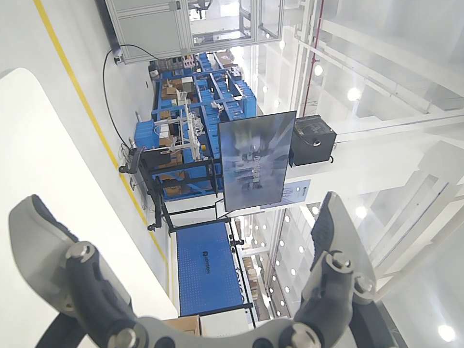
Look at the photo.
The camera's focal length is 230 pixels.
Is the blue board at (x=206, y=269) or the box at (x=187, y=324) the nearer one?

Closer: the box

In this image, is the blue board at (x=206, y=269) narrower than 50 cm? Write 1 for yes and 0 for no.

0

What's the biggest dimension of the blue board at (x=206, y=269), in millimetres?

It's 1448 mm long.

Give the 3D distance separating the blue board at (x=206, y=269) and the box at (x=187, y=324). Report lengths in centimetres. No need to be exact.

Roughly 350 cm in a straight line.

